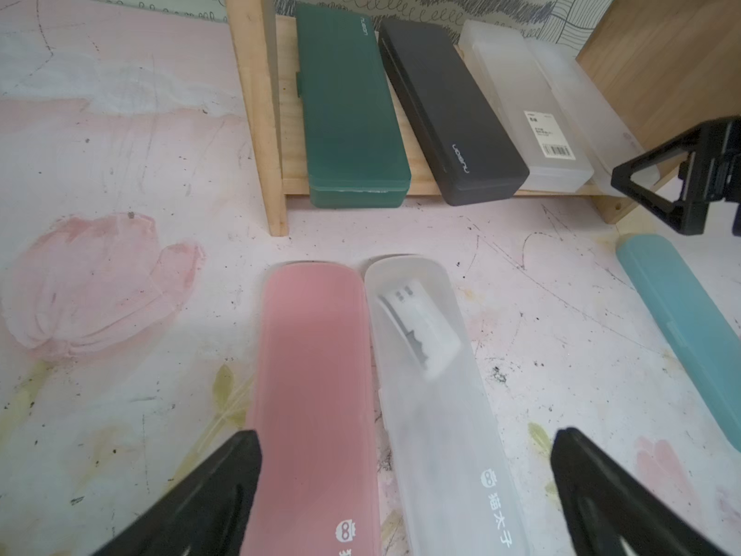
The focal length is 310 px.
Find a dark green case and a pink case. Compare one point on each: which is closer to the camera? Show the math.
Dark green case: at (358, 165), depth ≈ 20.6 cm
Pink case: at (315, 510), depth ≈ 17.7 cm
Comparison: 17.7 < 20.6
Closer: pink case
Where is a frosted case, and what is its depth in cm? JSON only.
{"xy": [450, 466], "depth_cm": 21.8}
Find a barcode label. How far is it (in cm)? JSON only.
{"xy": [546, 130], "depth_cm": 27.9}
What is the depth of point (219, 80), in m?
0.34
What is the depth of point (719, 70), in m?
0.28
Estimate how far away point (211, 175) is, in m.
0.28
